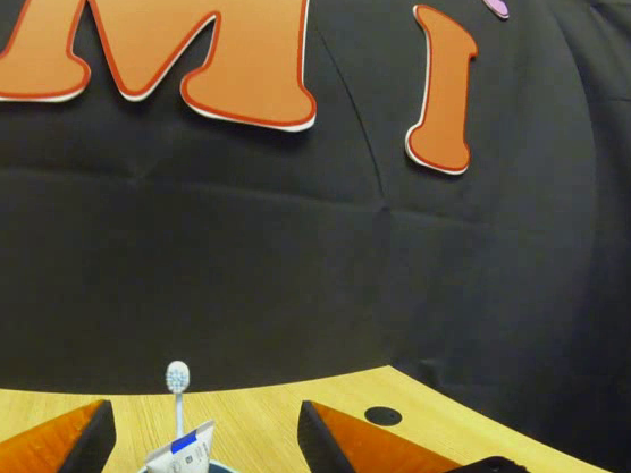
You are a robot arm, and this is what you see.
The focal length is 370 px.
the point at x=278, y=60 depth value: 37.5 cm.
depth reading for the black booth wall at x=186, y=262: 38.2 cm.
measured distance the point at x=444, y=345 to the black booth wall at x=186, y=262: 61.7 cm.
